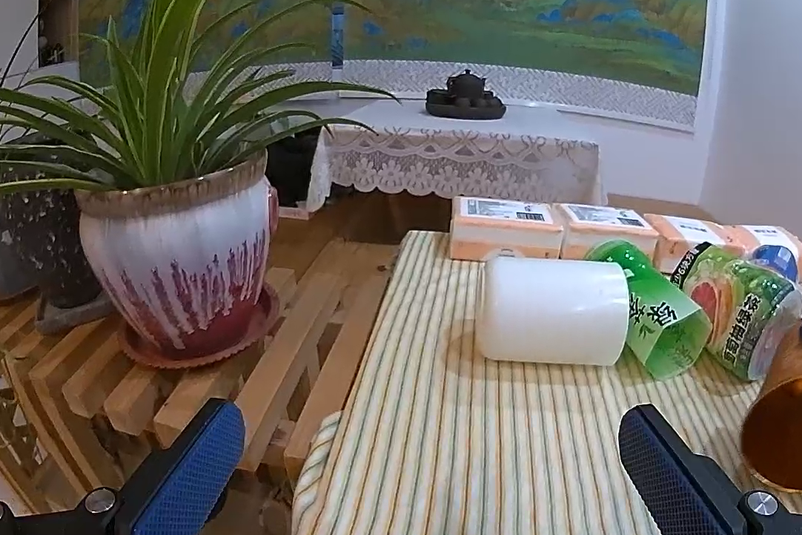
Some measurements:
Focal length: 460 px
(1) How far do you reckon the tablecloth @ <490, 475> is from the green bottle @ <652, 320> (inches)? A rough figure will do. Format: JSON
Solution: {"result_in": 6}
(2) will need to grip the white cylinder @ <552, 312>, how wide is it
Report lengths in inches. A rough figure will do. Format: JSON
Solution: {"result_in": 3}
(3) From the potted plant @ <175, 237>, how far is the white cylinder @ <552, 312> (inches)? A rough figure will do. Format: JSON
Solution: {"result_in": 10}
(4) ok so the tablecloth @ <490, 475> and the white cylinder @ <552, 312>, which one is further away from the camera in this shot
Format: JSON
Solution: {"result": "white cylinder"}
